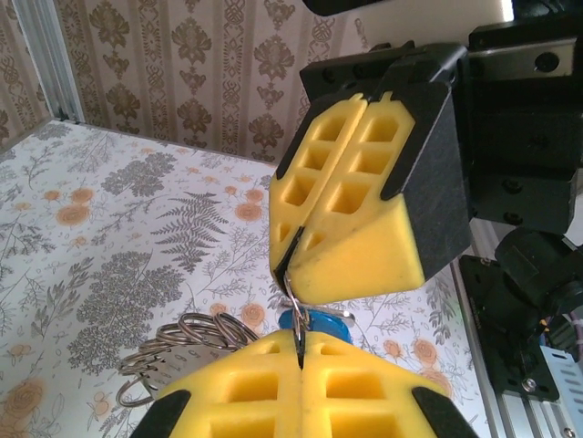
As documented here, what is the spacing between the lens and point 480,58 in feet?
0.369

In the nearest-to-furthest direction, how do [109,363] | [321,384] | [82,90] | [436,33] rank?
[321,384]
[436,33]
[109,363]
[82,90]

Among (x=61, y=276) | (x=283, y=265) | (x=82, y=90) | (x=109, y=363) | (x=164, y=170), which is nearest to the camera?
(x=283, y=265)

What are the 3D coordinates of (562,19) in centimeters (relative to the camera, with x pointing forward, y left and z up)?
(9.7, -7.4, 5.5)

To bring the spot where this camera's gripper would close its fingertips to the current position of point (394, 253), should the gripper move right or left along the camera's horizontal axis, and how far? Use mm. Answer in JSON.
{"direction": "right", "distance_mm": 26}

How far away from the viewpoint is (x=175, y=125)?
0.700 m

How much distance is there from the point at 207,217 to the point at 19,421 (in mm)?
295

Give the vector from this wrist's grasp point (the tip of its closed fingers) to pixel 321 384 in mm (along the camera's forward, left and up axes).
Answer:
(-28, -3, 3)

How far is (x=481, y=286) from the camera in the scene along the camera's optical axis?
0.481 m

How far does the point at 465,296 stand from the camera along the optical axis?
1.565 ft

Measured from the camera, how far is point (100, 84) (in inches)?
26.21

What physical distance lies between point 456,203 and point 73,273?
1.435 ft

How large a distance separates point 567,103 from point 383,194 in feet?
0.218

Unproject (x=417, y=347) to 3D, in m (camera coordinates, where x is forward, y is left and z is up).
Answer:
(0.409, -0.142, -0.147)

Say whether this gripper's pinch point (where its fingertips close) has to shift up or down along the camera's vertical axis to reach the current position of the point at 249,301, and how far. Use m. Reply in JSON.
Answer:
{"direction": "down", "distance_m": 0.063}

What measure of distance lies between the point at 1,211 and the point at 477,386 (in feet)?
2.045

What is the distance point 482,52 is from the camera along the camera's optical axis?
4.41 inches

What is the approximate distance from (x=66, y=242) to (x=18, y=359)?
0.503ft

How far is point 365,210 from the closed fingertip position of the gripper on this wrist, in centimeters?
4.0

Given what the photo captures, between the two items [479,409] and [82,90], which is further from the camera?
[82,90]

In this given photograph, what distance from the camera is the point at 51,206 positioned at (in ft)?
1.586

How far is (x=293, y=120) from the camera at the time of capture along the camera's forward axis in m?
0.656

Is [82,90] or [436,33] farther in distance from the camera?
[82,90]

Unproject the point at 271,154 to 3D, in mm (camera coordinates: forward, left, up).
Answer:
(711, 45, 130)

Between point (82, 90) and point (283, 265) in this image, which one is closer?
point (283, 265)

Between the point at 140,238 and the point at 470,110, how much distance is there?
440 mm

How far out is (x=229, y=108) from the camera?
0.659 meters
